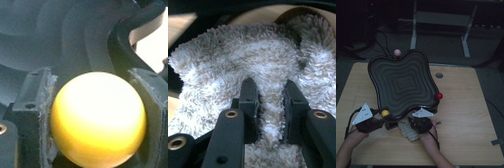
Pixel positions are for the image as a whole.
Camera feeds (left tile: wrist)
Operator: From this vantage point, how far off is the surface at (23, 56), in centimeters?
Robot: 17.7 cm.
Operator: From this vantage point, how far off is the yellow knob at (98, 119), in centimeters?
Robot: 8.1 cm.
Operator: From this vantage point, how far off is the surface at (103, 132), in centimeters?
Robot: 7.9 cm.
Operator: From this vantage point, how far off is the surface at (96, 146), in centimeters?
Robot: 7.9 cm.
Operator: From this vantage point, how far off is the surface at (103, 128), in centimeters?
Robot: 8.0 cm.
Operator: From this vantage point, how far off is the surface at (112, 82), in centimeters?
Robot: 9.4 cm.
